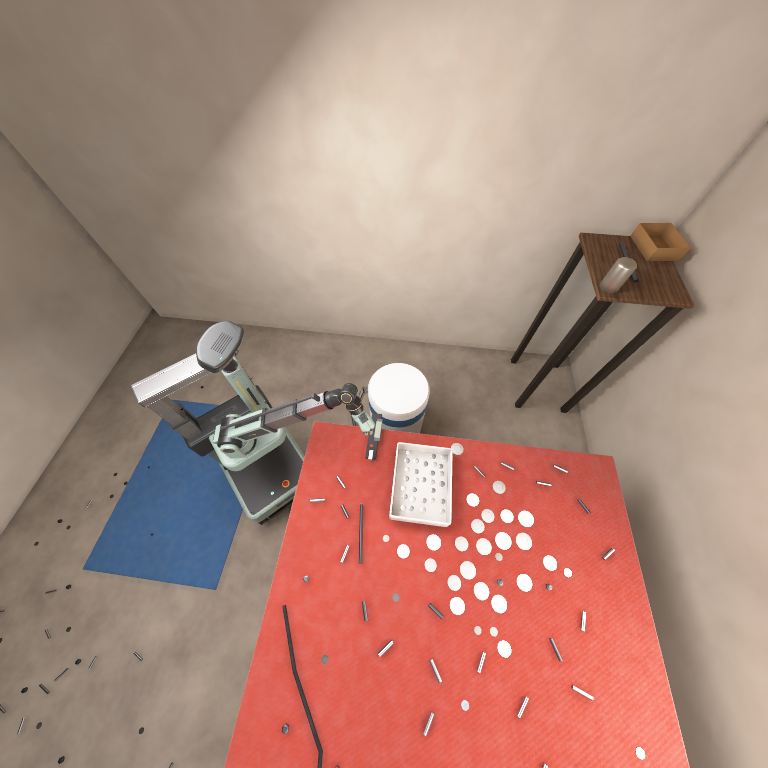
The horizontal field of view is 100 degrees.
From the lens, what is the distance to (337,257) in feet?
7.633

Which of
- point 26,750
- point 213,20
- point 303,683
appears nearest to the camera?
point 303,683

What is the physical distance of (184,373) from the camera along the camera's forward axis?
1424 millimetres

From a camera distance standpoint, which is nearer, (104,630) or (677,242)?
(677,242)

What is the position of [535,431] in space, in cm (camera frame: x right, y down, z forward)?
(121.0, 37.9, 256.6)

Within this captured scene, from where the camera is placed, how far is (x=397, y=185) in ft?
6.060

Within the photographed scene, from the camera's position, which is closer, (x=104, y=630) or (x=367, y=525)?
(x=367, y=525)

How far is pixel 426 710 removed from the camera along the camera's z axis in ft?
3.921

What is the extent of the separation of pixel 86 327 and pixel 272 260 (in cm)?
165.6

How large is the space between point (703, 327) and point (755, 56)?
1.075 metres

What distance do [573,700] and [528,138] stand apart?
242.7cm

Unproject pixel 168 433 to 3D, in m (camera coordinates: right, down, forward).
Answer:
(-1.709, 0.392, 2.547)

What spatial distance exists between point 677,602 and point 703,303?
1.508m

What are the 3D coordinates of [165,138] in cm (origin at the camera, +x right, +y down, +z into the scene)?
(-121.6, -136.7, 178.8)

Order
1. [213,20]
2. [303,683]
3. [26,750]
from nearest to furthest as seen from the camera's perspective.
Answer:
[303,683] → [213,20] → [26,750]

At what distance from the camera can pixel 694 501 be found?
156.8cm

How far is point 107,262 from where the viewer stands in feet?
8.949

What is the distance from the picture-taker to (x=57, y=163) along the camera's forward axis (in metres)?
1.989

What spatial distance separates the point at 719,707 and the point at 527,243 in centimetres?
241.9

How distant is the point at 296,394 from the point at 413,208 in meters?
1.678

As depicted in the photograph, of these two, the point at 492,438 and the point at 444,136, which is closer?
the point at 444,136

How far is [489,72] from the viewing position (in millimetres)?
1397

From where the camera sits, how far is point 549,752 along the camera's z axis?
3.739 feet
